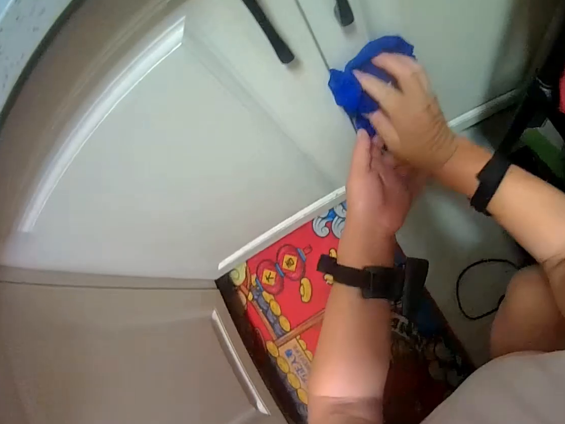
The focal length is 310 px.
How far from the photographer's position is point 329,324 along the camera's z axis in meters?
0.333

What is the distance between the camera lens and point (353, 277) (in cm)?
33.8

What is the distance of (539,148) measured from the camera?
392mm

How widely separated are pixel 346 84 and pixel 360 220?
0.155m

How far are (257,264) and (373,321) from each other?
55.4cm

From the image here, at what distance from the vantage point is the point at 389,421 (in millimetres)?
599

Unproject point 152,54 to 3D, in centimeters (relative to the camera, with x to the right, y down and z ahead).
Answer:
(-10.8, -11.9, 20.3)

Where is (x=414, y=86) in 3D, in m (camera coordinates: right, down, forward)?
(0.126, -0.133, 0.282)

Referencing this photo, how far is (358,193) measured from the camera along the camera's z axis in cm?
35.6

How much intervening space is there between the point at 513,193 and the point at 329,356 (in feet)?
0.900

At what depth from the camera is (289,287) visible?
79.4 centimetres

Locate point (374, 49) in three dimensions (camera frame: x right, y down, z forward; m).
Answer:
(0.084, -0.173, 0.284)

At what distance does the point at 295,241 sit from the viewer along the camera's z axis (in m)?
0.814

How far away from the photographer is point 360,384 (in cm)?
30.2

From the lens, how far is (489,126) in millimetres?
586
